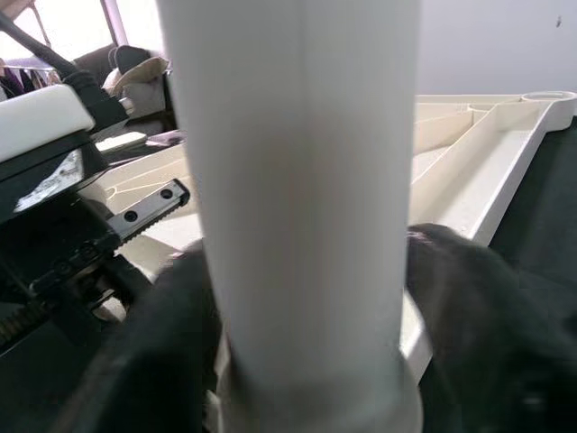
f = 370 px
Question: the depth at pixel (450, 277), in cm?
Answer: 6.8 cm

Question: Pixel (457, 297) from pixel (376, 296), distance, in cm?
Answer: 1.6 cm

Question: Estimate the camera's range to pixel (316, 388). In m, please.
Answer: 0.066 m

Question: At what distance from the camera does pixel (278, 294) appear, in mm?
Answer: 61 mm

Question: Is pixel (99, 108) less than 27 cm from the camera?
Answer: Yes

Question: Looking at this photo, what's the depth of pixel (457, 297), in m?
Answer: 0.065 m

